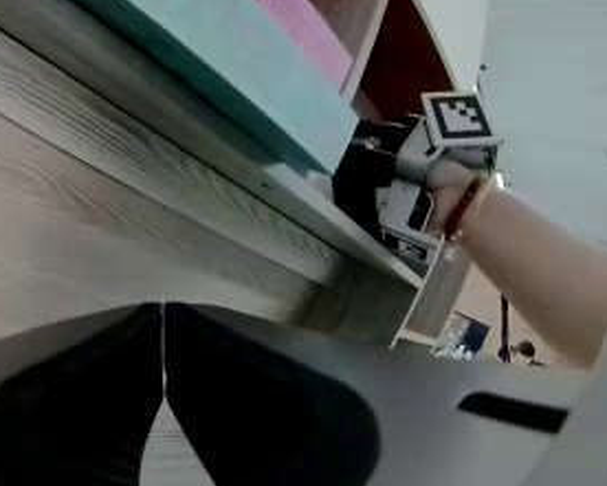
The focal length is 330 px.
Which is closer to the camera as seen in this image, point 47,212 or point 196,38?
point 196,38

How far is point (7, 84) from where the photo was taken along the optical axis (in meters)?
0.146

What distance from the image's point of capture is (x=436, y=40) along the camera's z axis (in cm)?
31.8

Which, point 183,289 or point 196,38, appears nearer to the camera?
point 196,38

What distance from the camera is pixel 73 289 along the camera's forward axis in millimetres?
255

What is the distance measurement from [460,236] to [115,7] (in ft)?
1.050

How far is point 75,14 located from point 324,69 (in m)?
0.123

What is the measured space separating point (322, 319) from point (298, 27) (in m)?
0.440

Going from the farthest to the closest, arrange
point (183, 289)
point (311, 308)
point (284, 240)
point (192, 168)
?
1. point (311, 308)
2. point (284, 240)
3. point (183, 289)
4. point (192, 168)

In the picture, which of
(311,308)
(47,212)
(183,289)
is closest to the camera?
(47,212)

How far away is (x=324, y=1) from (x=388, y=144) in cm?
15.1

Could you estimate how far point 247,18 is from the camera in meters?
0.108

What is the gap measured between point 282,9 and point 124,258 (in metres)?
0.250

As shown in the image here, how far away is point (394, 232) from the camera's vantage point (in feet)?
1.075

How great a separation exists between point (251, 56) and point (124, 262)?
0.788 feet

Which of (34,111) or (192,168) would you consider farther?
(192,168)

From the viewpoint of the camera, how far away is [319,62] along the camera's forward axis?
0.157 metres

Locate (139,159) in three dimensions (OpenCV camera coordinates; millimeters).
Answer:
(-132, -66, 245)

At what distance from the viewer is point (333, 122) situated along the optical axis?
165 millimetres

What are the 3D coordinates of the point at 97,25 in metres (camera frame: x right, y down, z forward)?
(-0.075, -0.084, 0.093)

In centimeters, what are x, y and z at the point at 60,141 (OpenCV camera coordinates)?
(-17.7, -6.9, 19.3)

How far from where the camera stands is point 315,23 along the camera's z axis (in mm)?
146

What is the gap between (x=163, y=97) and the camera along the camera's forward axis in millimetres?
131
